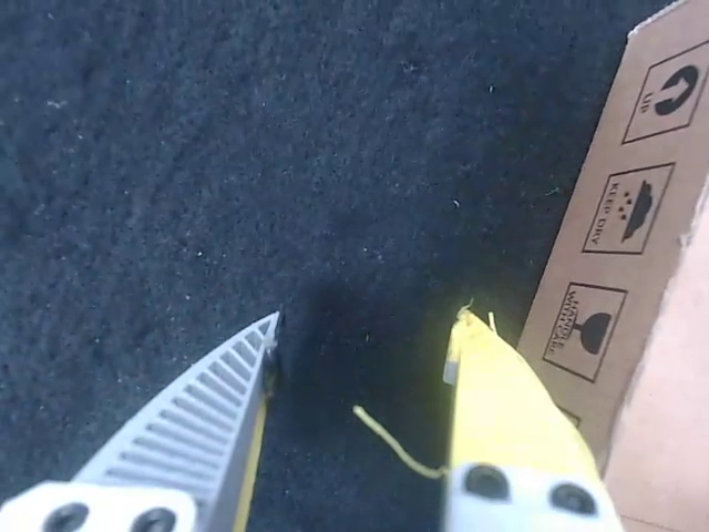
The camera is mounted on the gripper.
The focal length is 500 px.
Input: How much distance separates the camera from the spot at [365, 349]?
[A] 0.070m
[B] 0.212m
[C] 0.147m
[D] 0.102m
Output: C
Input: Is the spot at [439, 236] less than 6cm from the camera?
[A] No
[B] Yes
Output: A
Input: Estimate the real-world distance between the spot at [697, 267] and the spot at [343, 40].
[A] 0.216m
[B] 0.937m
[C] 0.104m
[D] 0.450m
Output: C
